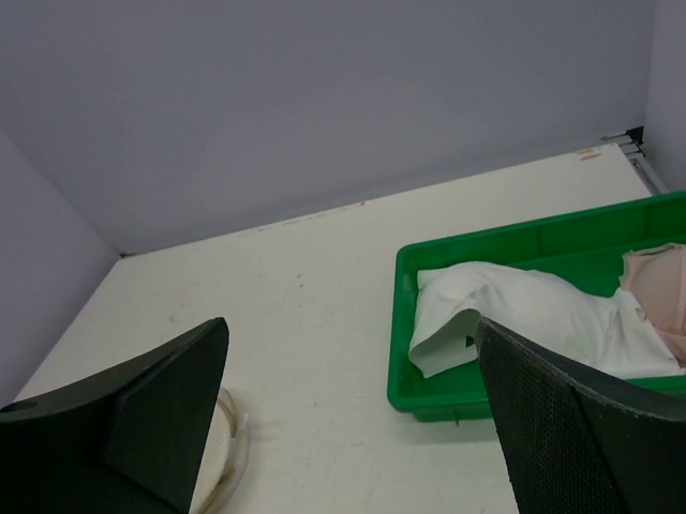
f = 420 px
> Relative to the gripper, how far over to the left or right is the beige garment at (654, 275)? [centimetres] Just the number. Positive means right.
31
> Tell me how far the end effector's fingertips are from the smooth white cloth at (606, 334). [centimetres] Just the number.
38
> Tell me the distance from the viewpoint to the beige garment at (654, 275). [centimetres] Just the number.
43
